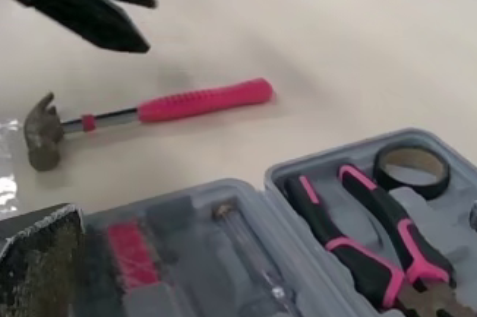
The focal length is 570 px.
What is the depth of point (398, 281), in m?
0.262
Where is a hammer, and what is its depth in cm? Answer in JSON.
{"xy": [44, 129], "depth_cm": 37.6}
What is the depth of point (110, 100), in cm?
44.6
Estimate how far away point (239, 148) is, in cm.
39.5
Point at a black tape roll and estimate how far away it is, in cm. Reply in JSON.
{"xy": [413, 157], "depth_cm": 34.7}
